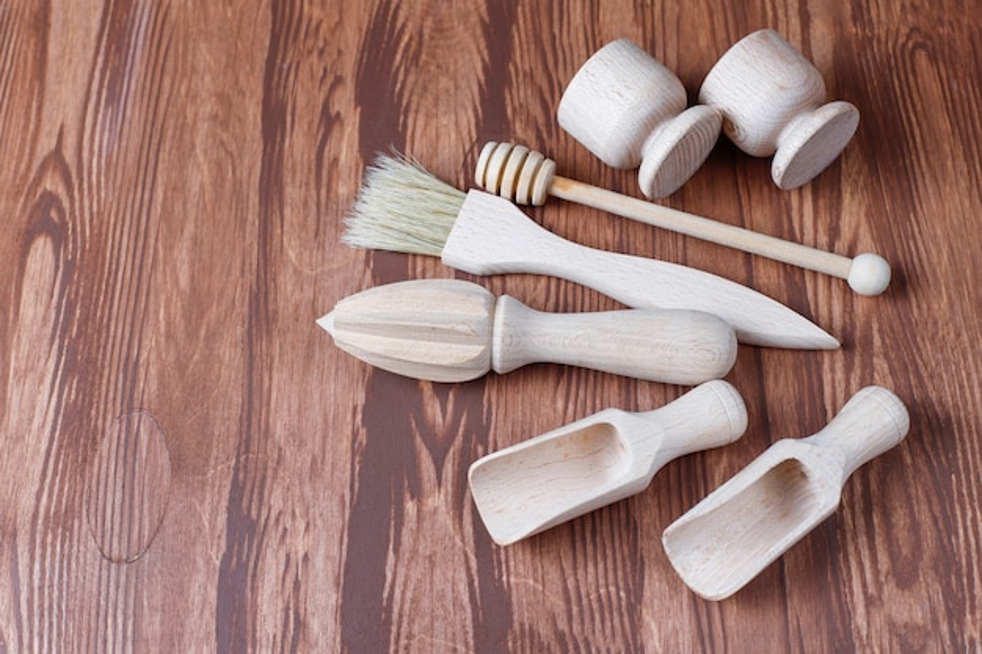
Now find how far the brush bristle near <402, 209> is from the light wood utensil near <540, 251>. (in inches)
2.3 in
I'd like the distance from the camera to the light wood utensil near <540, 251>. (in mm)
638 mm
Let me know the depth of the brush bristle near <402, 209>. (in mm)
653 mm
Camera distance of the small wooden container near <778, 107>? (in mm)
624 mm
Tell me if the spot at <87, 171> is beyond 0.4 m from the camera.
Yes
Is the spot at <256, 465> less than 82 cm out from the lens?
Yes
